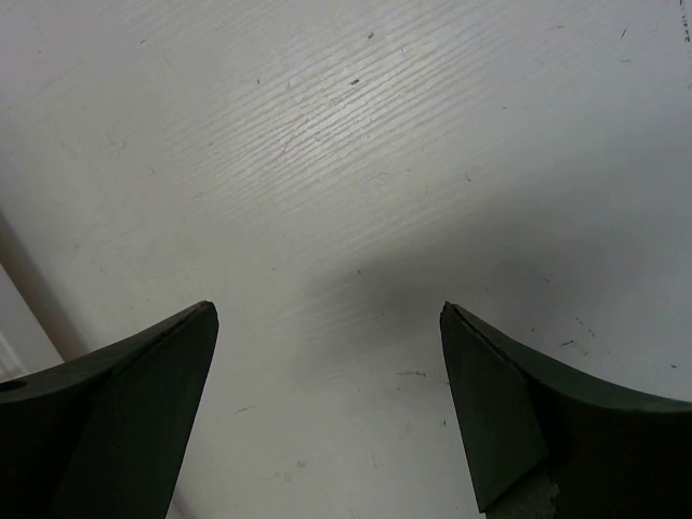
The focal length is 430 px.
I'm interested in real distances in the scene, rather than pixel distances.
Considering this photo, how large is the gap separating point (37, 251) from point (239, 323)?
147mm

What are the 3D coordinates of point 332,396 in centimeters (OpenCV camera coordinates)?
(-0.9, 8.0, 25.9)

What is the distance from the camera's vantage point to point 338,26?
0.20m

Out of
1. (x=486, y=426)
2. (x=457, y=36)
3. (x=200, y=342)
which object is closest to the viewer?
(x=486, y=426)

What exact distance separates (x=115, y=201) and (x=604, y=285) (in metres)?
0.28

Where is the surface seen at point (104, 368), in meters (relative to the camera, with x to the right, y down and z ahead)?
(-0.049, 0.021, 0.085)

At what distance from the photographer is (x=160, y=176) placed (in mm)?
244

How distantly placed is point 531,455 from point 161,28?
25.3 cm

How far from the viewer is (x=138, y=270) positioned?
26.4 cm

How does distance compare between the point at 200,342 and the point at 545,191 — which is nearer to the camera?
the point at 200,342

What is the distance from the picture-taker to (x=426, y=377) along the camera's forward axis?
0.799ft

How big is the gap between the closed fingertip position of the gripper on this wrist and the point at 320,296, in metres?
0.10

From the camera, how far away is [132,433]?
0.09 metres

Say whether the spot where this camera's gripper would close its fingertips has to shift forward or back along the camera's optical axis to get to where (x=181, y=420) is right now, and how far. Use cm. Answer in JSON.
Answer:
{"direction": "back", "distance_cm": 3.2}

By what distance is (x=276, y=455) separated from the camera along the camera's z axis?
0.28 meters

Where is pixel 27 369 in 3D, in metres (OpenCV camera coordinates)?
(-0.189, 0.061, 0.248)

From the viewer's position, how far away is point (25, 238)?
0.28m

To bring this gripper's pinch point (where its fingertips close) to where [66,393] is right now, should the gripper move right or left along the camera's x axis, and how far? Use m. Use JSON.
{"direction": "left", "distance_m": 0.041}

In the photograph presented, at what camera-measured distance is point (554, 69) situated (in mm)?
191

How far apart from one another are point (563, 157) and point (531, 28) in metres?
0.06

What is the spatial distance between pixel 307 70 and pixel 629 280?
19.2cm

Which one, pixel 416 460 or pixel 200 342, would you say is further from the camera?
pixel 416 460

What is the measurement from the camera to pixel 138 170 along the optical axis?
24.6 cm

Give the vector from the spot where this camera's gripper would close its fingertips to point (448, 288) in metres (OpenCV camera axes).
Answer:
(0.061, -0.005, 0.078)

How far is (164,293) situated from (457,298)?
0.18 m

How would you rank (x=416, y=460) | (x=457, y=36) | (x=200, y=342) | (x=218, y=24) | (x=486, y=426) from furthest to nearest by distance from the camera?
(x=416, y=460)
(x=218, y=24)
(x=457, y=36)
(x=200, y=342)
(x=486, y=426)

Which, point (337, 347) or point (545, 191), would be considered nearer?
point (545, 191)
